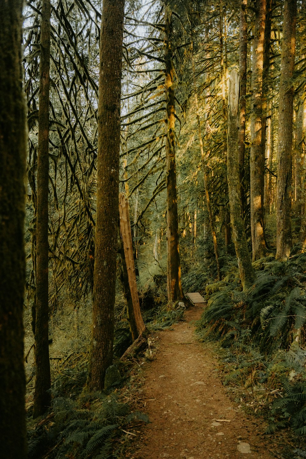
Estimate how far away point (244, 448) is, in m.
2.904
